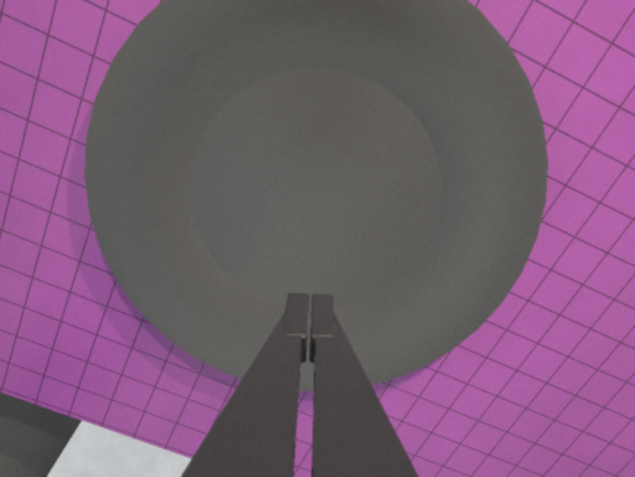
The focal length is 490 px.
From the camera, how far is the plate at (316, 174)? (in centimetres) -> I'd estimate 24.7 cm.
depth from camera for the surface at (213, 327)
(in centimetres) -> About 27.3 cm from the camera.
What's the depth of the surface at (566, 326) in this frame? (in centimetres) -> 28.3 cm, roughly.
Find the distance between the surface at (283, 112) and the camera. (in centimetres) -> That's 23.5 cm.
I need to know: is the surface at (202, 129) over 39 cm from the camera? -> no
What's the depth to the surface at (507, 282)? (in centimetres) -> Somewhere near 25.6 cm.
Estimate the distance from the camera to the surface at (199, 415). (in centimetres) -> Close to 31.2 cm.
